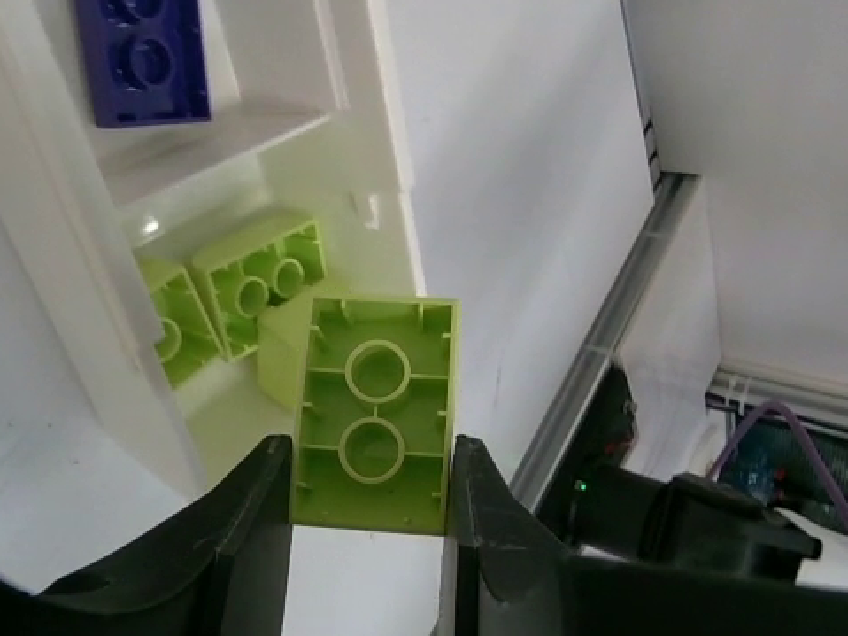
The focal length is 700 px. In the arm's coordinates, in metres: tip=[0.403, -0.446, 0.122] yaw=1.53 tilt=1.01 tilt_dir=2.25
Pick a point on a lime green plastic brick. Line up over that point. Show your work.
Lime green plastic brick: pixel (374, 390)
Spot straight below the gripper: (349, 456)
Error right in the image ≈ 0.002 m
Error up in the image ≈ 0.015 m
Image right, in the arm's axes = (cos(yaw), sin(yaw)) = (cos(1.53), sin(1.53)) = (0.041, 0.999)
Image up, in the arm's axes = (-sin(yaw), cos(yaw)) = (-0.999, 0.041)
Move = error right × image right + error up × image up = 0.002 × (0.041, 0.999) + 0.015 × (-0.999, 0.041) = (-0.015, 0.003) m
New position = tip + move = (0.403, -0.446) + (-0.015, 0.003) = (0.388, -0.443) m
Distance to move = √((-0.015)² + 0.003²) = 0.015 m
Lined up before the move (within 0.02 m)? 0.015 < 0.02, so yes
